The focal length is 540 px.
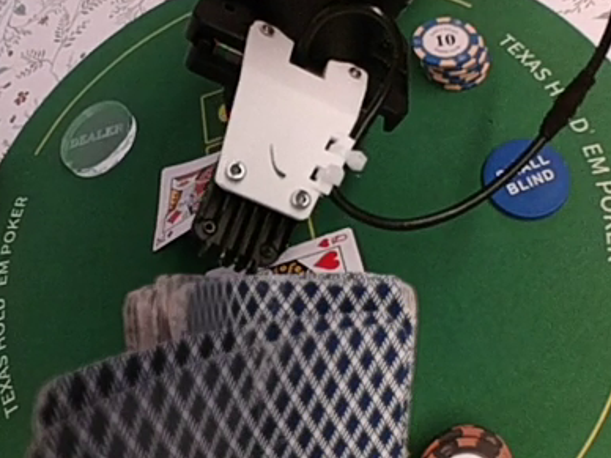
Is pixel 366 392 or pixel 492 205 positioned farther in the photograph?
pixel 492 205

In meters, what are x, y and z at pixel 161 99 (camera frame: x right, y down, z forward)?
(-0.102, -0.092, 0.366)

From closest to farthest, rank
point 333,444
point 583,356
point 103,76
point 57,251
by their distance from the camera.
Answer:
point 333,444, point 583,356, point 57,251, point 103,76

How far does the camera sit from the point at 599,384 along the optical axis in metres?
0.219

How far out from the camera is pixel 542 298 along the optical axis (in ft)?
0.800

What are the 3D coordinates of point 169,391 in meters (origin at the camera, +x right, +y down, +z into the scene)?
(-0.013, 0.015, 0.047)

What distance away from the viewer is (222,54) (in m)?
0.213

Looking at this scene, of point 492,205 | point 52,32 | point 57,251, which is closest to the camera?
point 492,205

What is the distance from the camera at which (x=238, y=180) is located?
0.182 meters

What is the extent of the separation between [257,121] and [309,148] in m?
0.021

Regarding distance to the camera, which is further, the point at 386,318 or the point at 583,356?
the point at 583,356

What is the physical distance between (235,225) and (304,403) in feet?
0.419

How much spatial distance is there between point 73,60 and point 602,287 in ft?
1.420

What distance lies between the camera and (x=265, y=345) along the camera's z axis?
0.057 metres

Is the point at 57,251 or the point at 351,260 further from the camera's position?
the point at 57,251

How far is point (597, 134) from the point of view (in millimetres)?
272

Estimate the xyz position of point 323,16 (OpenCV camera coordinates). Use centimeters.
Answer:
(0.7, -8.0, 19.1)

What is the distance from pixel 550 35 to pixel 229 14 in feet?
0.719

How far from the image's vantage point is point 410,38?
1.098 feet

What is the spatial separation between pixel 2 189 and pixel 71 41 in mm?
156

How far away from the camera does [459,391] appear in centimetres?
23.6

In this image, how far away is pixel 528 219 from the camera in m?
0.261

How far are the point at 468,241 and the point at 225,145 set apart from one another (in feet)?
0.469
